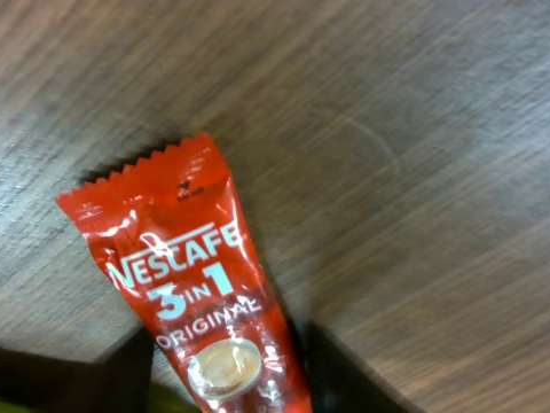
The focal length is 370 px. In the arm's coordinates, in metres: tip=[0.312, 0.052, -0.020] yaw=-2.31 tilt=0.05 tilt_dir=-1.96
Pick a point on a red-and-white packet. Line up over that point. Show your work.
Red-and-white packet: at (156, 217)
Going straight down, the gripper lands at: (227, 341)
Error right in the image ≈ -0.014 m
Error up in the image ≈ 0.040 m
Image right, in the arm's axes = (cos(yaw), sin(yaw)) = (cos(-2.31), sin(-2.31)) = (-0.674, -0.739)
Image up, in the arm's axes = (-sin(yaw), cos(yaw)) = (0.739, -0.674)
Move = error right × image right + error up × image up = -0.014 × (-0.674, -0.739) + 0.040 × (0.739, -0.674) = (0.039, -0.017) m
Target = tip + move = (0.312, 0.052) + (0.039, -0.017) = (0.351, 0.035) m
Distance to move = √(0.039² + (-0.017)²) = 0.043 m
Lined up already (within 0.02 m)? 0.043 ≥ 0.02, so no
